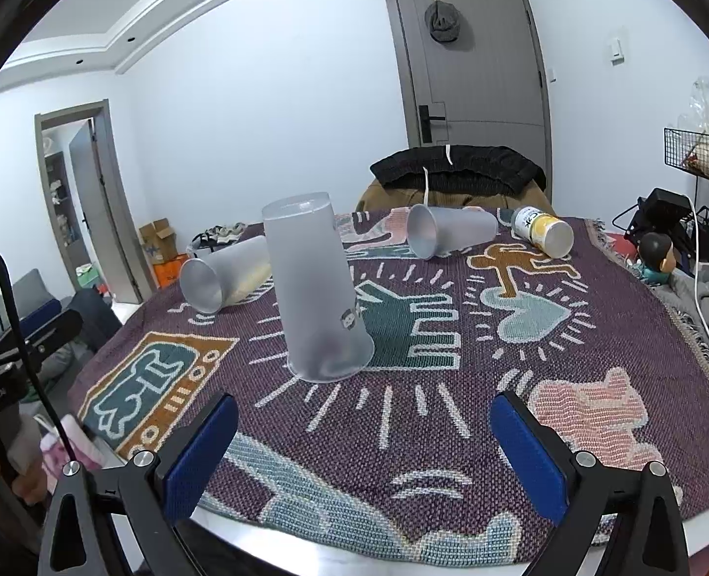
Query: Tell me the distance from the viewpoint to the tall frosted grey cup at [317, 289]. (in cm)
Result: About 23.4 centimeters.
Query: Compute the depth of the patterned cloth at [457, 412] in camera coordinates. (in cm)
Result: About 20.6 centimeters.
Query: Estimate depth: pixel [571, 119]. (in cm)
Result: About 107.1 centimeters.
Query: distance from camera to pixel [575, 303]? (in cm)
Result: About 29.7 centimeters.
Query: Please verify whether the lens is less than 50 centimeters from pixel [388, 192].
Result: No.
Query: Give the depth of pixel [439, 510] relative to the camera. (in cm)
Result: About 13.9 centimeters.
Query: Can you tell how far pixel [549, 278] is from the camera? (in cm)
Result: About 35.7 centimeters.
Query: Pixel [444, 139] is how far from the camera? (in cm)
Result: About 159.1 centimeters.
